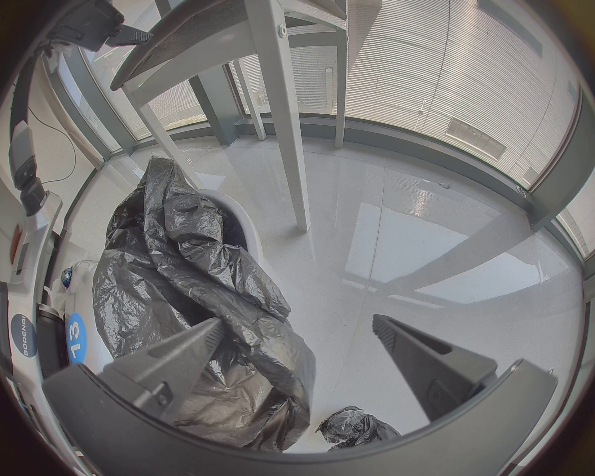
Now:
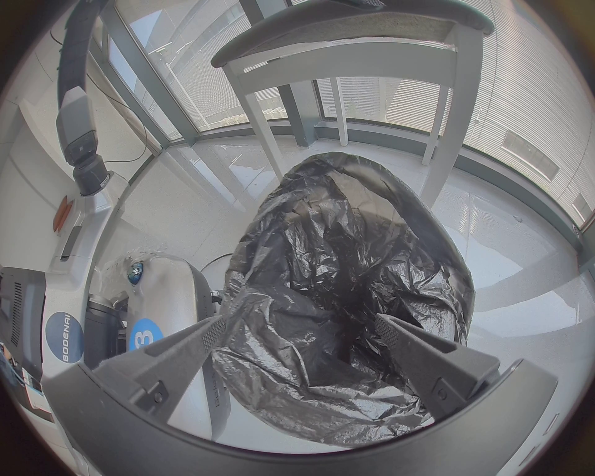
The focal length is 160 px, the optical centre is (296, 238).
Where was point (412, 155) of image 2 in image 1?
[325, 139]
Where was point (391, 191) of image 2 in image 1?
moved
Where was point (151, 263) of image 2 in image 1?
[78, 267]
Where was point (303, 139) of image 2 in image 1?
[224, 138]
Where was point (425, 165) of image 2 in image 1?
[339, 147]
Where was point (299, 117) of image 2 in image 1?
[216, 118]
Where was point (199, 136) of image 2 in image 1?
[137, 144]
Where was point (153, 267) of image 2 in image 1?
[78, 270]
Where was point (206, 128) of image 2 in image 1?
[144, 136]
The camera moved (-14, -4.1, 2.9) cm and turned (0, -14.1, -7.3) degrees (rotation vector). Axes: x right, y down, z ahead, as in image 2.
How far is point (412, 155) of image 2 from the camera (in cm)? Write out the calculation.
Match in image 1: (325, 139)
Lens distortion: too large to triangulate
Depth by eye ≈ 48.8 cm
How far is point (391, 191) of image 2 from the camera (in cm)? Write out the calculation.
Match in image 1: it moved, so can't triangulate
Depth by eye ≈ 12.4 cm
